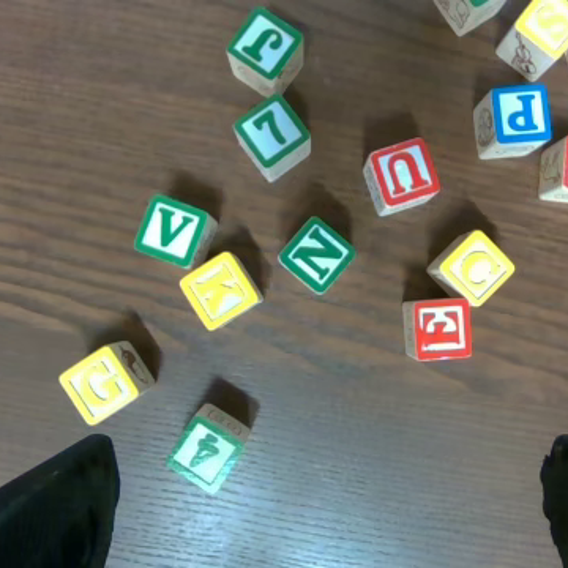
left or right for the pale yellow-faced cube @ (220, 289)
Left.
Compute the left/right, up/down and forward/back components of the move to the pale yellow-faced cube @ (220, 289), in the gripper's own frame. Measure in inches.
Left by 2.1 inches, then down by 1.7 inches, then forward by 6.3 inches.
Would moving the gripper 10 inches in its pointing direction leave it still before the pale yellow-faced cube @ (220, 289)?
No.
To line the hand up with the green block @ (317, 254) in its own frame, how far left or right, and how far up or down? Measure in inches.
Left by 0.2 inches, then down by 1.1 inches.
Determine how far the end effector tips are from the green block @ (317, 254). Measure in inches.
6.8 inches.
